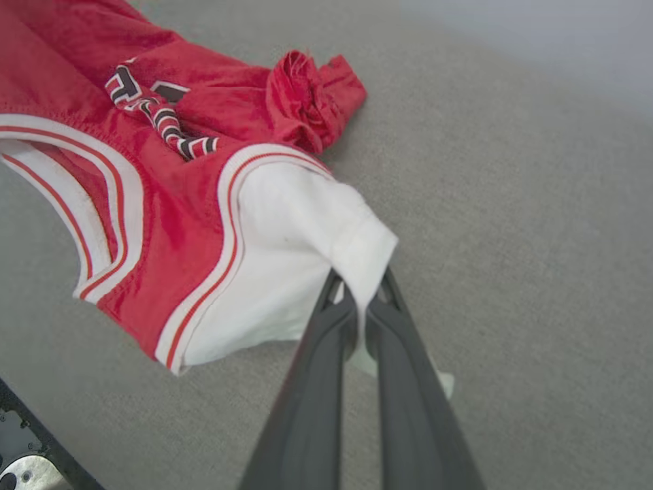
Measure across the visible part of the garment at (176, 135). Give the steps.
Physical size ≈ 21.5 cm
Opposite edges: (51, 203), (313, 63)
Size in the image = √((313 - 51)² + (203 - 63)²) = 297 px
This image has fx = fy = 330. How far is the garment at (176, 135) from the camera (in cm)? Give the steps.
Distance = focal length × physical size / size in the image = 330 × 21.5 / 297 = 23.9 cm
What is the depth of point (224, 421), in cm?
22.4
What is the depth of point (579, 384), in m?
0.23
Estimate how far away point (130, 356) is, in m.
0.24
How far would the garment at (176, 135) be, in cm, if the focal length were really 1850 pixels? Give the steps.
Distance = focal length × physical size / size in the image = 1850 × 21.5 / 297 = 133.9 cm
